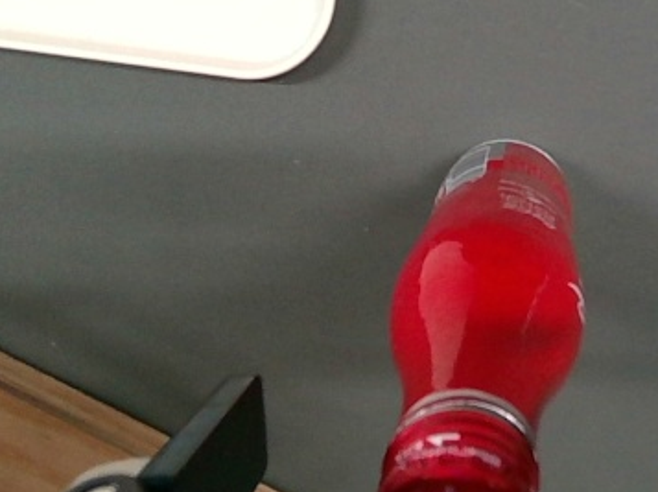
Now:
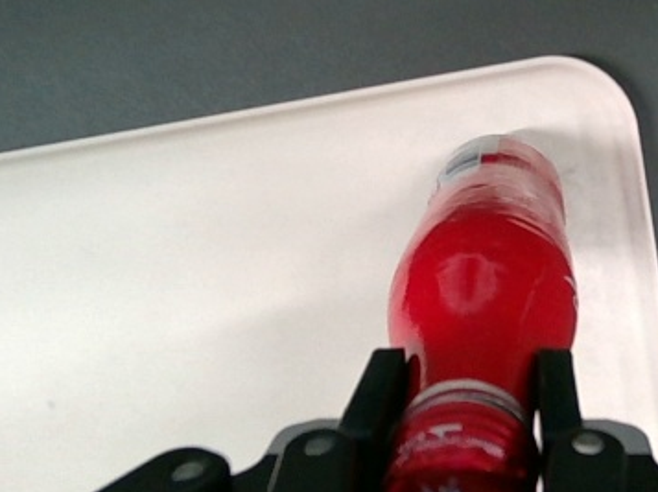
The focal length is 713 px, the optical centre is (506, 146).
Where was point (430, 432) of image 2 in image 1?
moved
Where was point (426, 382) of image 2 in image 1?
moved
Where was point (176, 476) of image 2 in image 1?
on the gripper
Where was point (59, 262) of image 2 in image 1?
out of view
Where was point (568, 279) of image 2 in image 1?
moved
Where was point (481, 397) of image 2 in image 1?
moved
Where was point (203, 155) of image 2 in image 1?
out of view
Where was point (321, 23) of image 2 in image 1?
out of view
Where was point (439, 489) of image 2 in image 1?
moved
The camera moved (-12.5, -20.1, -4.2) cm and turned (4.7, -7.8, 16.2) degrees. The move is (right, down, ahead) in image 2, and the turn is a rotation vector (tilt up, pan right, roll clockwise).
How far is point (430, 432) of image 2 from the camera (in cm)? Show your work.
Same point in image 1: it moved, so can't triangulate
Depth ≈ 11.8 cm
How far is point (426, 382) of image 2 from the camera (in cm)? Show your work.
Same point in image 1: it moved, so can't triangulate
Depth ≈ 14.0 cm
